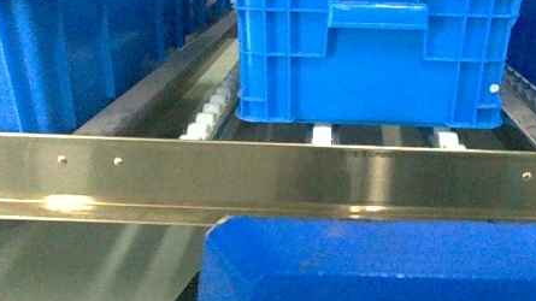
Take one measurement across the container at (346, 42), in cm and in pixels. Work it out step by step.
Physical span ≈ 29.6 cm
Edges: (238, 39), (505, 47)
Apparent span = √((505 - 238)² + (47 - 39)²) = 267 px
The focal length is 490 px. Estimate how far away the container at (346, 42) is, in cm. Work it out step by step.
Depth = focal length · physical span / apparent span = 490 · 29.6 / 267 = 54.3 cm
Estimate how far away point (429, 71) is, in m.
0.547
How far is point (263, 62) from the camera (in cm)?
54.4
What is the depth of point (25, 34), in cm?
45.0
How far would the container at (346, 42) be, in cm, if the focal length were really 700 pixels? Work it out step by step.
Depth = focal length · physical span / apparent span = 700 · 29.6 / 267 = 77.6 cm
